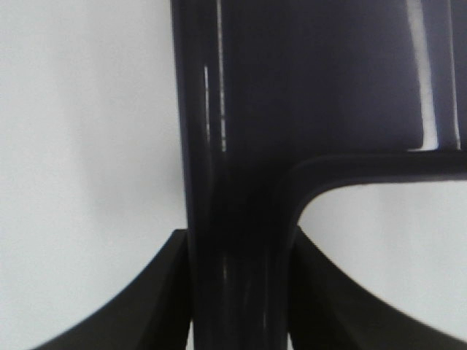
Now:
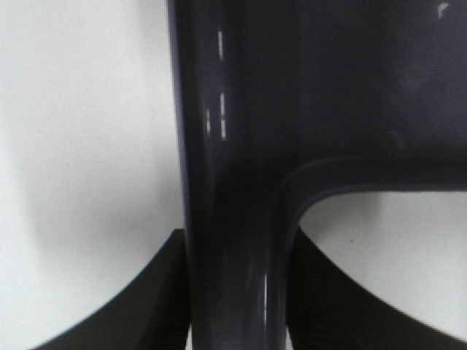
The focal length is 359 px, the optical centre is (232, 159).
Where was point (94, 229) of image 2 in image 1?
hidden
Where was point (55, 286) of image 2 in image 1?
hidden
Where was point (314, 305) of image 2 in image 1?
on the gripper
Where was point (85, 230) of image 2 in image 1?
hidden
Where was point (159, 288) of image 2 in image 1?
on the gripper
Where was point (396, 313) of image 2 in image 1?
on the gripper
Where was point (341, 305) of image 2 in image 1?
on the gripper
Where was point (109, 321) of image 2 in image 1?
on the gripper
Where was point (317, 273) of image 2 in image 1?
on the gripper
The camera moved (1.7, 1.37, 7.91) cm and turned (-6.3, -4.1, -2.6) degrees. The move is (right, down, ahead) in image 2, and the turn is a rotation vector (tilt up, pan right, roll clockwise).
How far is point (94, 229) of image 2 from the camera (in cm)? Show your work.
In image 1: hidden, so can't triangulate
Estimated depth ≈ 12.8 cm
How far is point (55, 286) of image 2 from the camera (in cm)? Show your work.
In image 1: hidden, so can't triangulate
Estimated depth ≈ 13.9 cm
